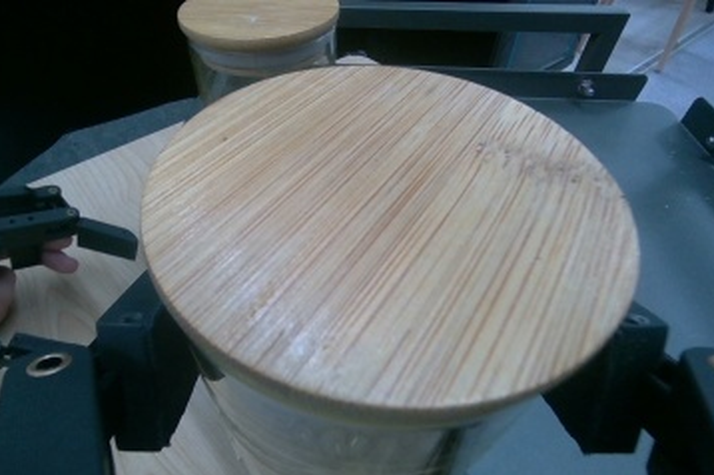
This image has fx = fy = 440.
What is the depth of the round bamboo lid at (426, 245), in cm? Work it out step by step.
Actual size: about 7.0 cm
Endpoints: (143, 230), (638, 257)
Apparent size = sqrt((638 - 143)^2 + (257 - 230)^2) = 496 px
Depth = focal length * actual size / apparent size = 440 * 7.0 / 496 = 6.2 cm
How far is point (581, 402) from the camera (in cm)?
7.3
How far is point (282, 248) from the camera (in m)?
0.060
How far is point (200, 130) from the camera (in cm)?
7.7
